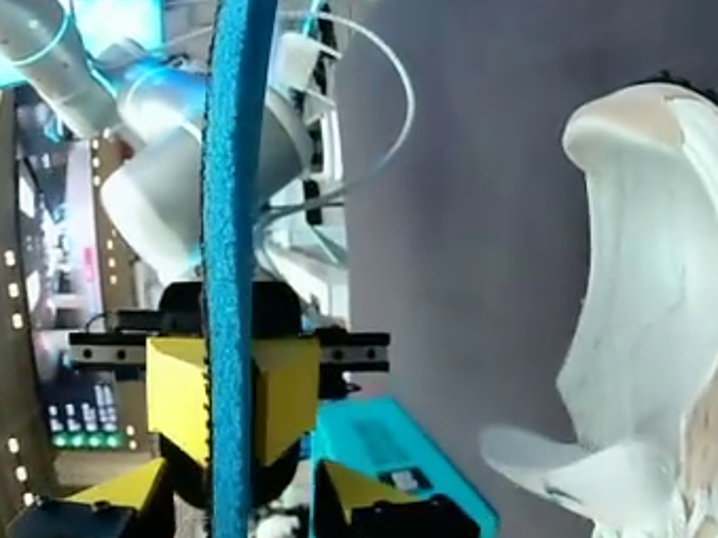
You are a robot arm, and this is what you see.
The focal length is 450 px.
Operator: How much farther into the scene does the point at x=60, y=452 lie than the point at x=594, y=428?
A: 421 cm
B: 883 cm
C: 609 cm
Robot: C
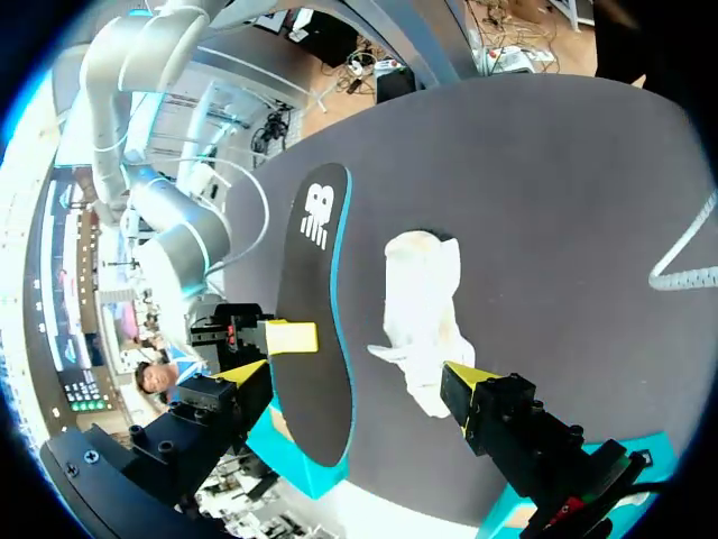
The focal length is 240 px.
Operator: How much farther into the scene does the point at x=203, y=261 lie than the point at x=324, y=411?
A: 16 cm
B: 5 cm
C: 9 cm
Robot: A
